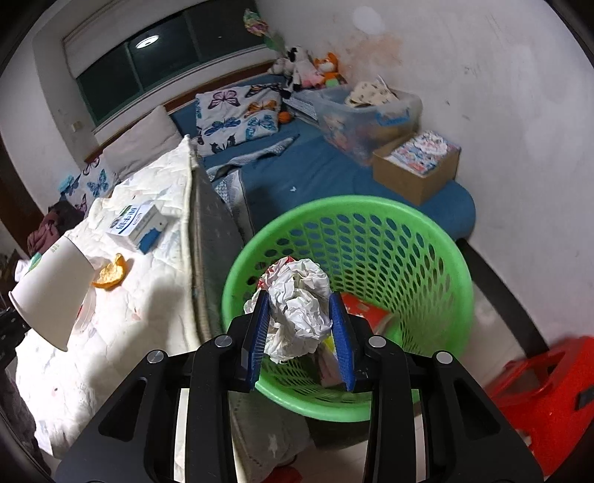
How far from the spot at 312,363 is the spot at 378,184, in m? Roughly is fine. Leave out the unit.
0.60
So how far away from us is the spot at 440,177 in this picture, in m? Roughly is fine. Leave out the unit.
0.62
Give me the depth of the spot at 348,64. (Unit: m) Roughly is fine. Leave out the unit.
0.92
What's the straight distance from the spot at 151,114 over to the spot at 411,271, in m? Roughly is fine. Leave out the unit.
1.69
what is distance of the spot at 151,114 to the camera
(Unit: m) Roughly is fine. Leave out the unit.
1.14
